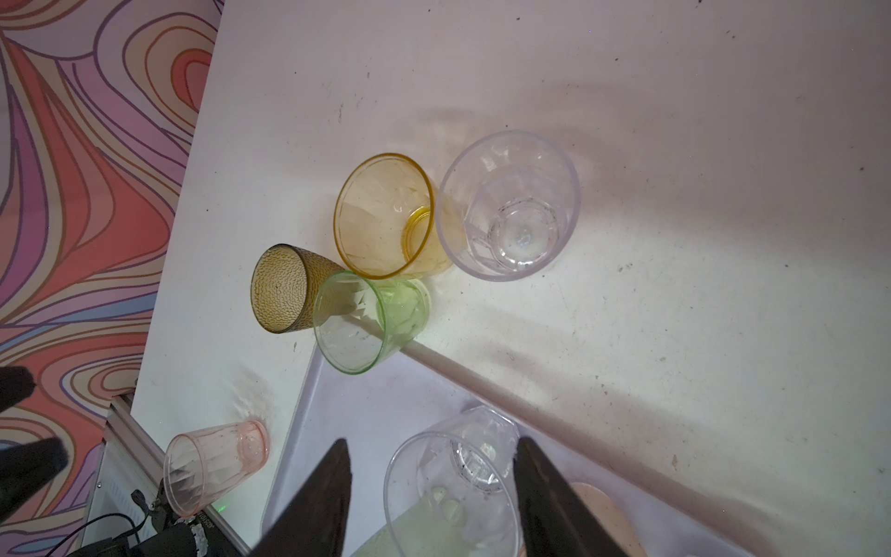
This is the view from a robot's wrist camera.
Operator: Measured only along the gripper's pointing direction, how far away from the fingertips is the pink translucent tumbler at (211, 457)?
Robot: Something like 14.9cm.
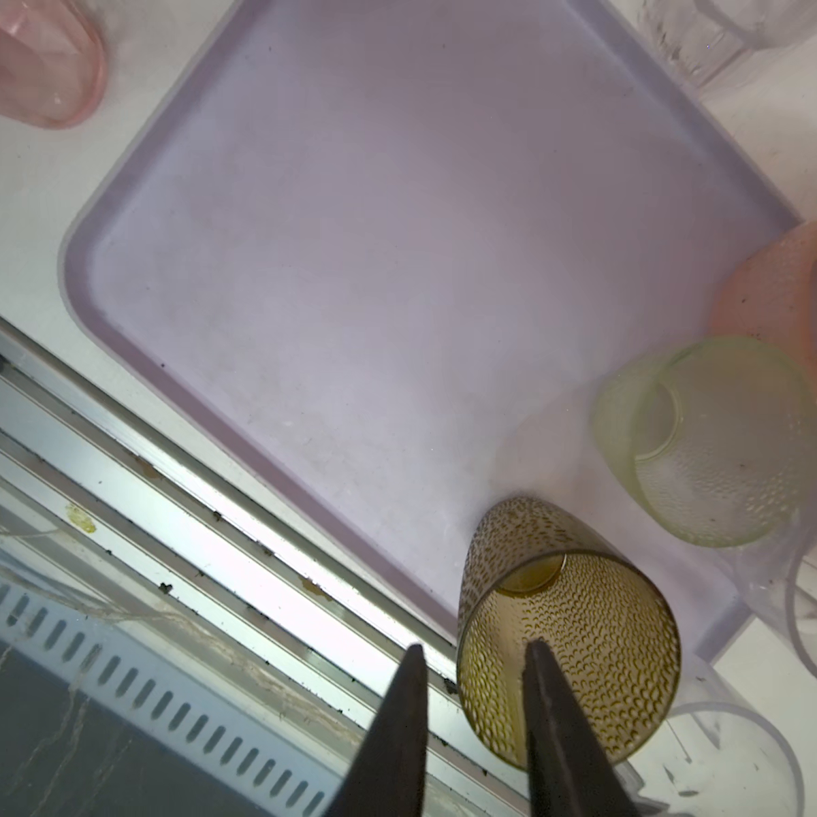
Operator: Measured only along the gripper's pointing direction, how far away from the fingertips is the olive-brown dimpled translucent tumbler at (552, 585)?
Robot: Something like 11.4cm.
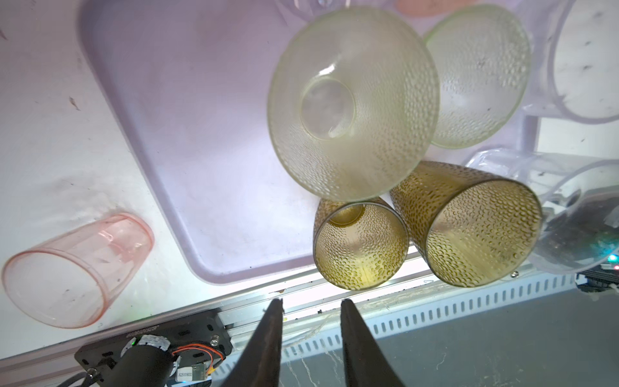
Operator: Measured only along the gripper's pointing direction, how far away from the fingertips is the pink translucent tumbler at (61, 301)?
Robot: Something like 6.6cm.
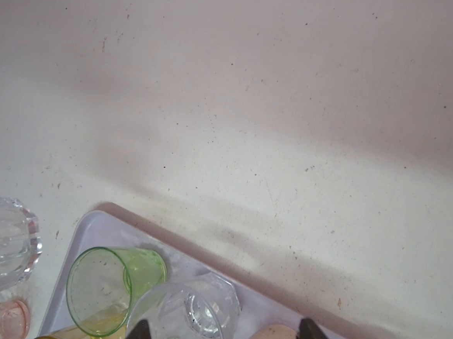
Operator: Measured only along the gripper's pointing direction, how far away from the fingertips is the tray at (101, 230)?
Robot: Something like 21.4cm.
